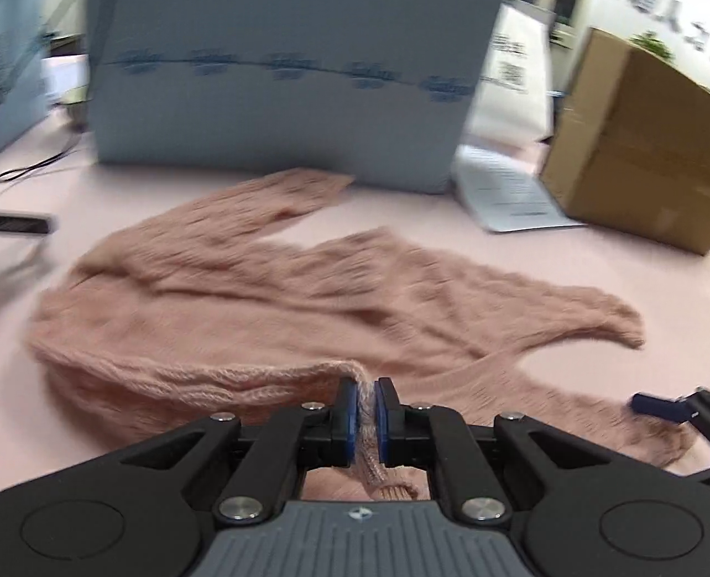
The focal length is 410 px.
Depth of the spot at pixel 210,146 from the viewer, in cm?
46 centimeters.
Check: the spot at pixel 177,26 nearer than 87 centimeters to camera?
Yep.
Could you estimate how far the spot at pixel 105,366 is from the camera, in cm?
17 centimeters.
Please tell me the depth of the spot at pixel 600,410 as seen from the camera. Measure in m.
0.29 meters.
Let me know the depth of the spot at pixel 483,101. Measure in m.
0.64 meters.
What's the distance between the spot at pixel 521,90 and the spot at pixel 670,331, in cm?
48 centimeters.
